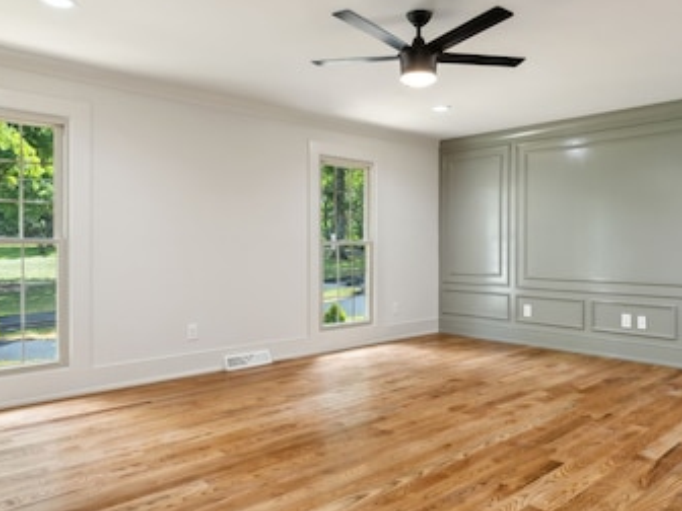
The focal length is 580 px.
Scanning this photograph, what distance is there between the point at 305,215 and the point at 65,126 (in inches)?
89.4

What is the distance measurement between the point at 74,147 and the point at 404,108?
287 centimetres

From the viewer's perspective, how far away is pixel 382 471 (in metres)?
2.89

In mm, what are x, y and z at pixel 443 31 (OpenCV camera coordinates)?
(629, -1363, 3446)

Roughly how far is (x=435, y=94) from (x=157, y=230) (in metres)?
2.61

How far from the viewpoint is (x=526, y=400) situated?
4.09 metres

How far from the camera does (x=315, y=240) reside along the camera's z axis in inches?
232

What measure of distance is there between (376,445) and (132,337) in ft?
7.87

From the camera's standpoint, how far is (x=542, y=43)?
3.63 meters

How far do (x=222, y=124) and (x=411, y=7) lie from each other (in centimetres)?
254

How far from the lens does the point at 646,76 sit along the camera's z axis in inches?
170

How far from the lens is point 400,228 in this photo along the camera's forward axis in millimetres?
6721

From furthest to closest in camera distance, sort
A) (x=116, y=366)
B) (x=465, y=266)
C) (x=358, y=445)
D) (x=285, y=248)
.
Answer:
(x=465, y=266)
(x=285, y=248)
(x=116, y=366)
(x=358, y=445)

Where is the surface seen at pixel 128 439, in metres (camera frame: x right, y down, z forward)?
(-1.22, 1.06, 3.46)

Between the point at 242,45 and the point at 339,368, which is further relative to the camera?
the point at 339,368

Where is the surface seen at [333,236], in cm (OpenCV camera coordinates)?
(-6, -21, 619)

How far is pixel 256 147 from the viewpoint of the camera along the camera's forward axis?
5.44 metres

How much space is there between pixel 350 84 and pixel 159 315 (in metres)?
2.46

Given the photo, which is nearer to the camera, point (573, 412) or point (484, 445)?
point (484, 445)

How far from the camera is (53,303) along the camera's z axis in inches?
175

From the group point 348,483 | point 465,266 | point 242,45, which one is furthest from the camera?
point 465,266

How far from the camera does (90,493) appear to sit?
2.72 metres

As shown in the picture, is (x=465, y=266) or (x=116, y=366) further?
(x=465, y=266)
